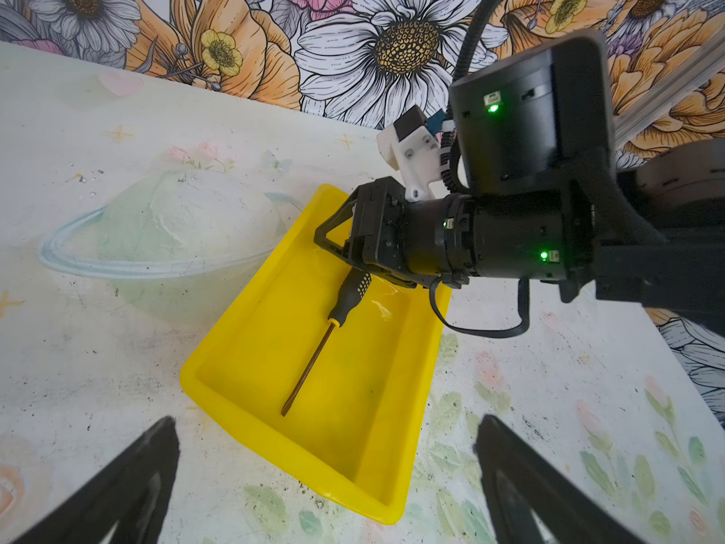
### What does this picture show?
A black robot arm reaches its gripper over a yellow tray holding a screwdriver, with a clear rounded object beside it on a pale floral-patterned surface.

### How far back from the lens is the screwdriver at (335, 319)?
0.322 m

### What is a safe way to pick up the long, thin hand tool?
Grip it by its thick dark handle and keep the metal tip pointed away from people.

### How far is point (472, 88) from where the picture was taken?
0.152 m

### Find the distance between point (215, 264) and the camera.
0.310 m

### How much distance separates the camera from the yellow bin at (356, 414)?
0.297 m

